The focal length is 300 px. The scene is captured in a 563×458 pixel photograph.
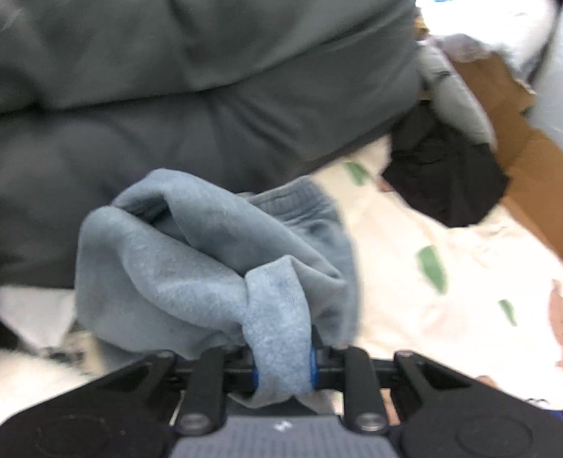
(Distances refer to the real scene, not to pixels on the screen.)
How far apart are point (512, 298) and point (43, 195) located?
0.680 metres

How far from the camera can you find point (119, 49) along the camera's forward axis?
19.3 cm

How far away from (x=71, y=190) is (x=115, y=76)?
0.105m

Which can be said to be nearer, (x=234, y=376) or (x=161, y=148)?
(x=234, y=376)

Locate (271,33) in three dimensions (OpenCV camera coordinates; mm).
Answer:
(-11, -214, 279)

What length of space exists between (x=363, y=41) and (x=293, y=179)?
0.234 metres

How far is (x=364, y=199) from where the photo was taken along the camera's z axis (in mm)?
481

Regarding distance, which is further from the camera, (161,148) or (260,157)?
(260,157)

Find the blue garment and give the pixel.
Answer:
(213,261)

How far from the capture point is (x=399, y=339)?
13.55 inches

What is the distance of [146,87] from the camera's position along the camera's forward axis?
0.756 ft

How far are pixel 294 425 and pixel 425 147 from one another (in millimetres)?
556

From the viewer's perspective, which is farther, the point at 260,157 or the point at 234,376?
the point at 260,157

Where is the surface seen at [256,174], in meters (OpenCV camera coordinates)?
(-0.031, -0.068, 0.378)

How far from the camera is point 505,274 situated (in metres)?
0.450

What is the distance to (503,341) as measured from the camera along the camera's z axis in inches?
14.31

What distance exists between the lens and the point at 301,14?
0.288 metres

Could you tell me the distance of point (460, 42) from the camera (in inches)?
20.46
